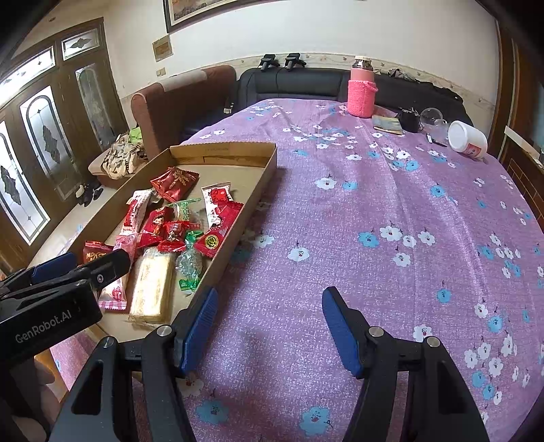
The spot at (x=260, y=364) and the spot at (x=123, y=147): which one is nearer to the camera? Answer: The spot at (x=260, y=364)
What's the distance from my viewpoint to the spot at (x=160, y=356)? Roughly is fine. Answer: About 55 mm
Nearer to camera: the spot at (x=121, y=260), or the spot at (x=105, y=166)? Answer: The spot at (x=121, y=260)
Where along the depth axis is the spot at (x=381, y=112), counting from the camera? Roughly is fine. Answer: About 492 mm
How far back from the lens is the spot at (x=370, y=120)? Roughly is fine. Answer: About 465 mm
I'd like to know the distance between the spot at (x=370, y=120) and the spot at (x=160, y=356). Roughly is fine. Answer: About 629 mm
